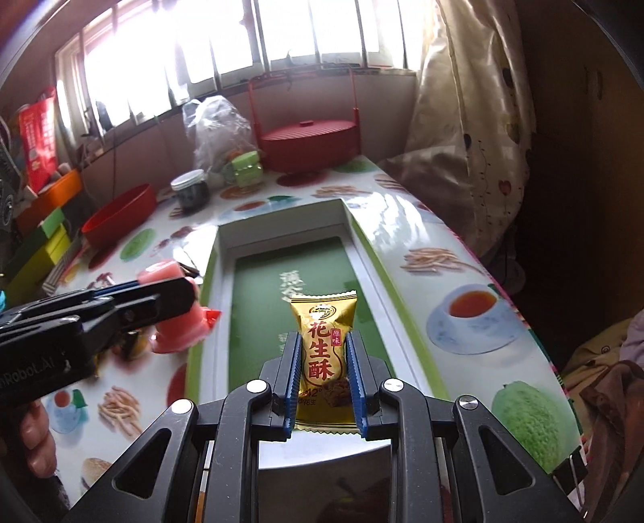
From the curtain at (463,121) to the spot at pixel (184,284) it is 65.1 cm.
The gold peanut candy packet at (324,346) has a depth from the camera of 11.5 cm.
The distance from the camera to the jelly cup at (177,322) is 10.7 cm.
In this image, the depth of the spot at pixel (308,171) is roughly 46.0 cm.
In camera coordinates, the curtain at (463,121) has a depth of 44.3 cm.
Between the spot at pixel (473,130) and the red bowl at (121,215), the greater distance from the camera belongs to the spot at pixel (473,130).
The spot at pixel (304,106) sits 55.7 cm from the camera.
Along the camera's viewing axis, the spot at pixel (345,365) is 10.9 cm out.
